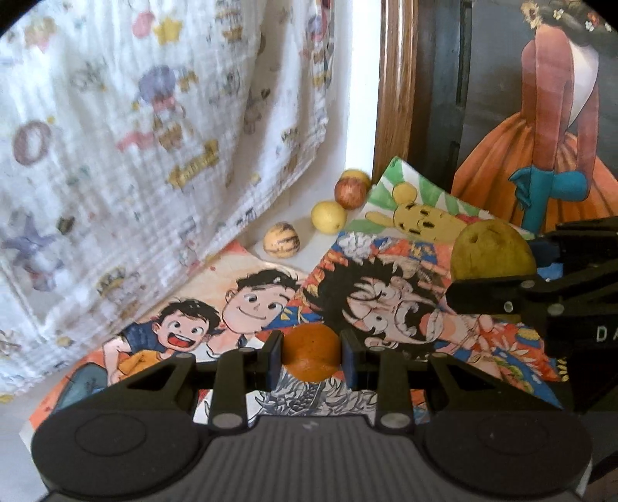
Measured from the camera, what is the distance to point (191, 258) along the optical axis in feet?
1.054

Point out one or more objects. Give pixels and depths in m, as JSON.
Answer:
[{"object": "cloth", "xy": [155, 135], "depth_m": 0.215}, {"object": "bench", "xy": [305, 247], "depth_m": 0.449}, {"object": "drawings", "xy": [390, 305], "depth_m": 0.348}, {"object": "orange", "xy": [311, 352], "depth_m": 0.136}]

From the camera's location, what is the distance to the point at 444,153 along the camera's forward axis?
2.311ft

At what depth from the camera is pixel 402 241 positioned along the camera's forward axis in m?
0.433

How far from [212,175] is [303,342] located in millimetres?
235

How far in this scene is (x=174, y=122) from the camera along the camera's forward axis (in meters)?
0.226

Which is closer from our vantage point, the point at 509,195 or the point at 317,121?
the point at 317,121

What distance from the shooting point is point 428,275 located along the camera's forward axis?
0.390 metres

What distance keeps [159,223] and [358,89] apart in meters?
0.514

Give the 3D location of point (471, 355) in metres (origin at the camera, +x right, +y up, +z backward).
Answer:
(0.181, -0.099, -0.278)

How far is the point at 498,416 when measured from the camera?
0.168 ft

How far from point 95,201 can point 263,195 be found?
242mm

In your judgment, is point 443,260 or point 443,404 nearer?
point 443,404

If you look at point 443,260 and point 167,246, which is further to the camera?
point 443,260

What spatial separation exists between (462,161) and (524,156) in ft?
0.627

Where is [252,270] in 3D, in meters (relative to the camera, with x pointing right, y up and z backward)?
(-0.084, -0.002, -0.399)

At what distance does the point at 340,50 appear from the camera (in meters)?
0.458

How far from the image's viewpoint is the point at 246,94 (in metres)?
0.286
